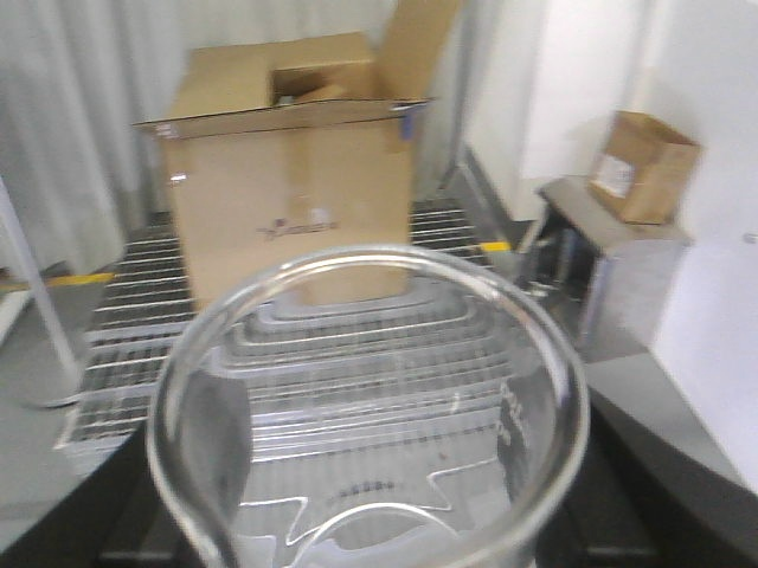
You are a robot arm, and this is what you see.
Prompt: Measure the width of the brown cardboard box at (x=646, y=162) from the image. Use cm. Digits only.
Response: 21.1

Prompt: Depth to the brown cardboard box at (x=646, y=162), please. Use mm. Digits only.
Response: 1341

